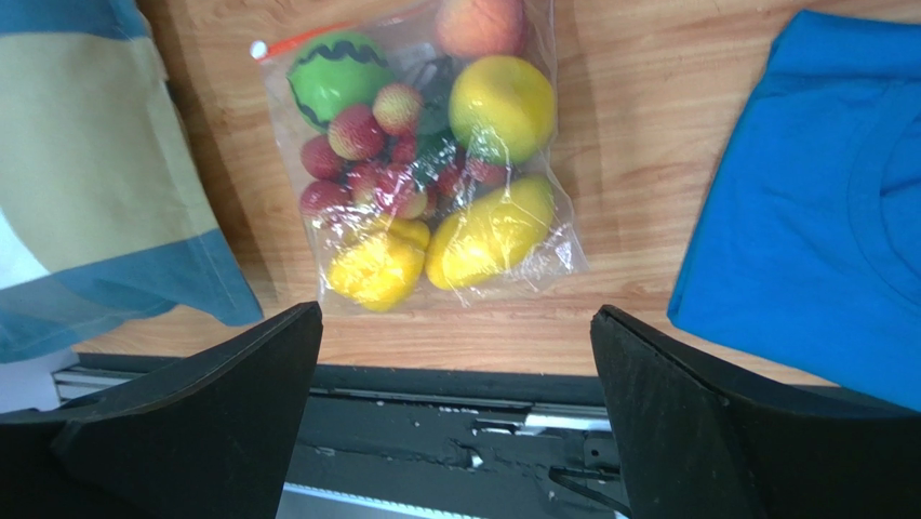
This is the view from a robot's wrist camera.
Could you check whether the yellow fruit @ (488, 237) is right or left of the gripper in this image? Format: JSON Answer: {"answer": "right"}
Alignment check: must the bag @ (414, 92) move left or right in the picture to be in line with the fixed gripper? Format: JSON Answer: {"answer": "right"}
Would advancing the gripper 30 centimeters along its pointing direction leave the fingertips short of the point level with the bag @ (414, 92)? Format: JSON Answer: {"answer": false}
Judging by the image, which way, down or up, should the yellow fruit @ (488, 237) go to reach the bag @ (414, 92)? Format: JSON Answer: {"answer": "up"}
